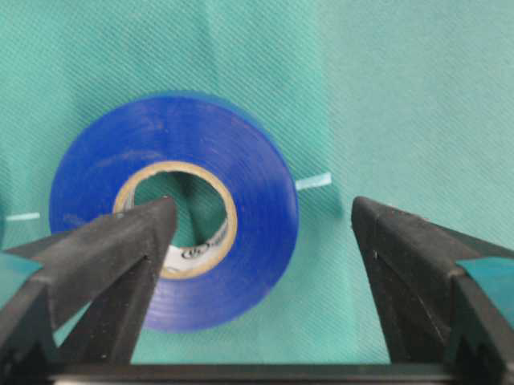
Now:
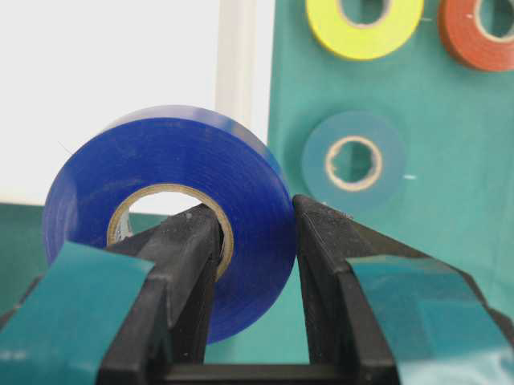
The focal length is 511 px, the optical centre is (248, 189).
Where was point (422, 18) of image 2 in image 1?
out of view
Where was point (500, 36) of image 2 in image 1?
out of view
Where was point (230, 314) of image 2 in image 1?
moved
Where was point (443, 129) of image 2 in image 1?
[57, 101]
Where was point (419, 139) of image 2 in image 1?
[14, 135]
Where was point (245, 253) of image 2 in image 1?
moved
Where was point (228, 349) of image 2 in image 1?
out of view
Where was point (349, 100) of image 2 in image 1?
out of view
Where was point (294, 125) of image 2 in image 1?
out of view
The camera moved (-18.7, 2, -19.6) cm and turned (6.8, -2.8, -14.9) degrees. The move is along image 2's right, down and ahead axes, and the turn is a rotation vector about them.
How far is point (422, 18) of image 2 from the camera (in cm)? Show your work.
Match in image 1: out of view, so can't triangulate
Depth ≈ 35.8 cm
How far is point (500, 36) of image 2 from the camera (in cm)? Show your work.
Match in image 1: out of view, so can't triangulate
Depth ≈ 35.6 cm
